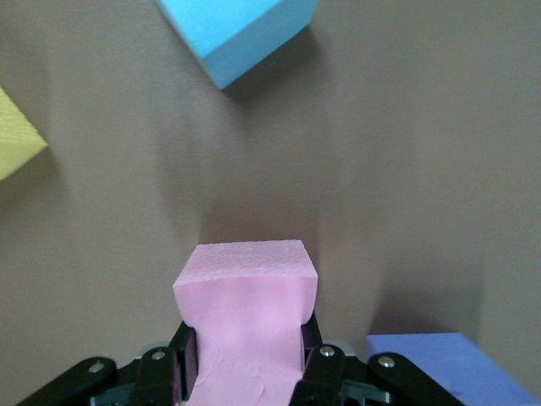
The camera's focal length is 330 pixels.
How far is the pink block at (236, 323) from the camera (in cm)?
13.5
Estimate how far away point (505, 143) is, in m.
0.186
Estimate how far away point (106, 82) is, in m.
0.175
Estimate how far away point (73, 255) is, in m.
0.188
